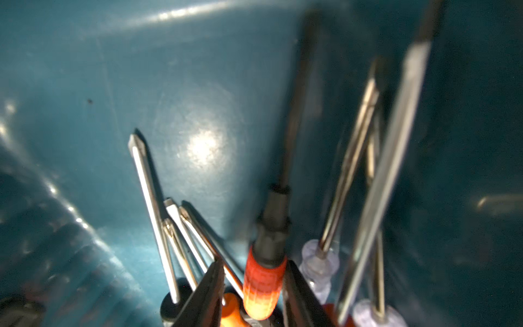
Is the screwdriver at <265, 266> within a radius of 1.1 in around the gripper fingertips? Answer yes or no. yes
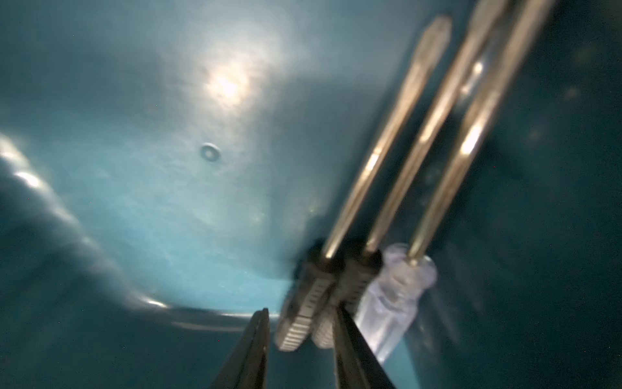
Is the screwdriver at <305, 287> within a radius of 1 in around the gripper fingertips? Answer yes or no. yes
